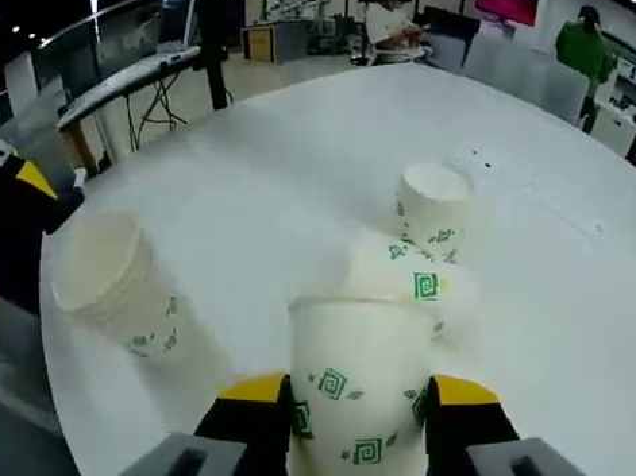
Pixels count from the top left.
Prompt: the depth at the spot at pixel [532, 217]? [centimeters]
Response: 27.4 centimeters

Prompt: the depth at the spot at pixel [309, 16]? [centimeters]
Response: 406.7 centimeters

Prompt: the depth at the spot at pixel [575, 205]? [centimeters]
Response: 29.0 centimeters

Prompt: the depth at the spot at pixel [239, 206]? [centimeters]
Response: 30.8 centimeters

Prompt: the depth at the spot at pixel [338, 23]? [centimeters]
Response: 422.9 centimeters

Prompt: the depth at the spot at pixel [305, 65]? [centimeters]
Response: 388.5 centimeters

